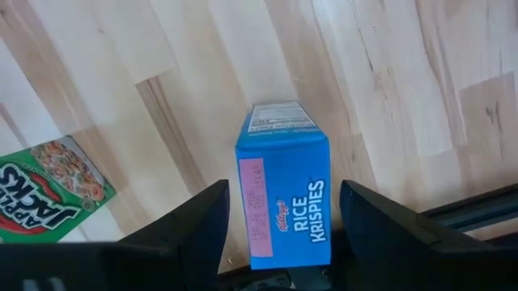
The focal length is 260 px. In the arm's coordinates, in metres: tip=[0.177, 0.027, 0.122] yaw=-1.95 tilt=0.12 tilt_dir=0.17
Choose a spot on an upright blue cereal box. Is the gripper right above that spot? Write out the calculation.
Upright blue cereal box: at (282, 194)
Where the gripper would land: (286, 180)
Error right in the image ≈ -0.002 m
Error up in the image ≈ -0.007 m
Image right, in the arm's axes = (cos(yaw), sin(yaw)) = (cos(-1.95), sin(-1.95)) = (-0.370, -0.929)
Image up, in the arm's axes = (-sin(yaw), cos(yaw)) = (0.929, -0.370)
Move = error right * image right + error up * image up = -0.002 * (-0.370, -0.929) + (-0.007) * (0.929, -0.370) = (-0.006, 0.004) m
New position = tip + move = (0.177, 0.027) + (-0.006, 0.004) = (0.171, 0.031) m
Distance to move = sqrt((-0.006)^2 + 0.004^2) = 0.007 m
Lined up (within 0.02 m)? 0.007 < 0.02, so yes
